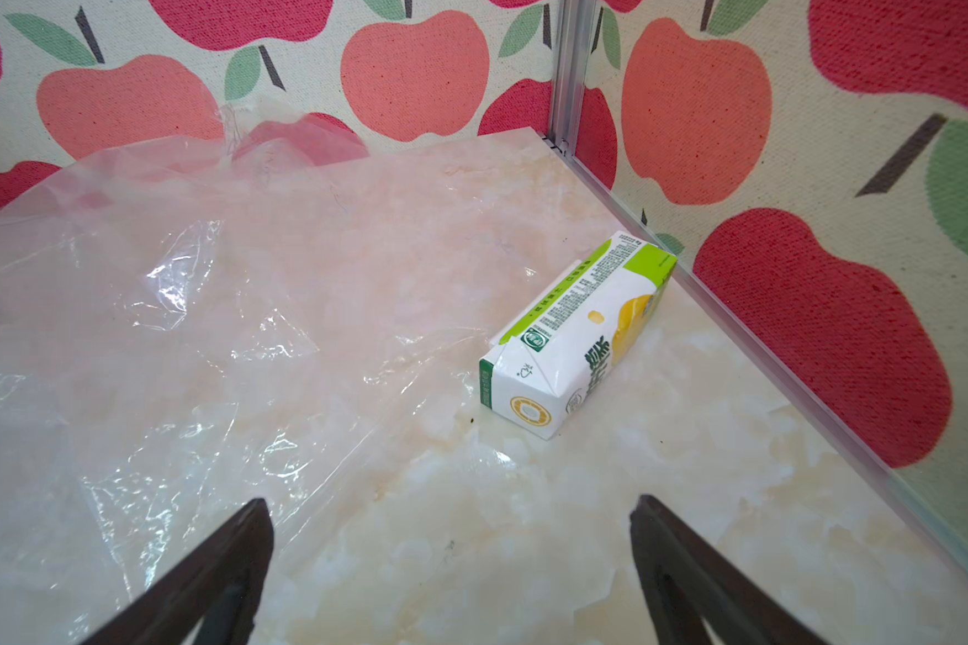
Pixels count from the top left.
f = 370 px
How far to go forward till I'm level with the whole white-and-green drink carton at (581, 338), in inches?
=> 4.5 inches or so.
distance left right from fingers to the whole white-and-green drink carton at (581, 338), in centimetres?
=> Estimate: 7.4 centimetres right.
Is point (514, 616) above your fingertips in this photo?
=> No.
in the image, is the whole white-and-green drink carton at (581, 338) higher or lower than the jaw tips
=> In the image, the whole white-and-green drink carton at (581, 338) appears higher than the jaw tips.
